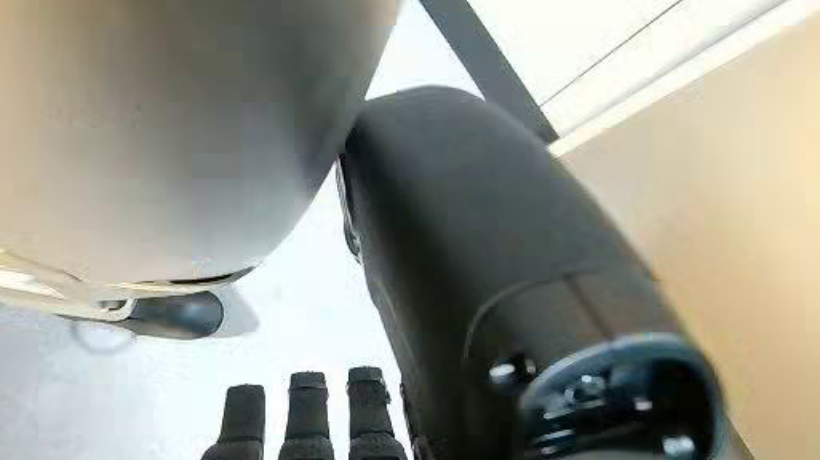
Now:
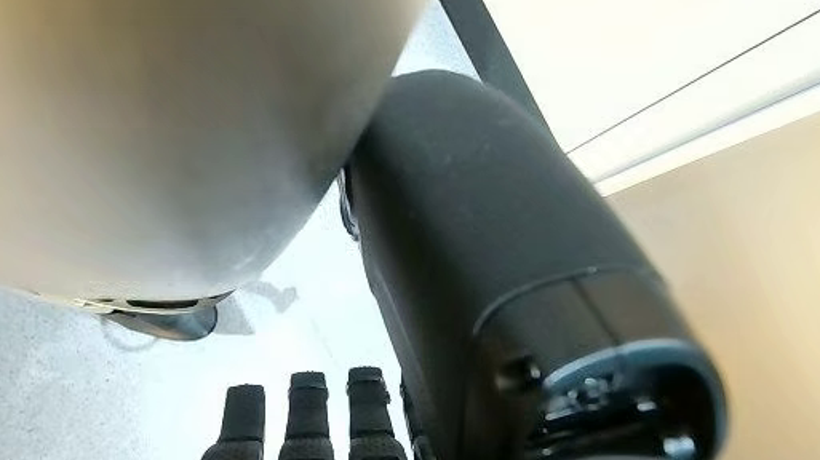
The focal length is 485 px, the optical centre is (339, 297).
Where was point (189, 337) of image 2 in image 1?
[201, 336]
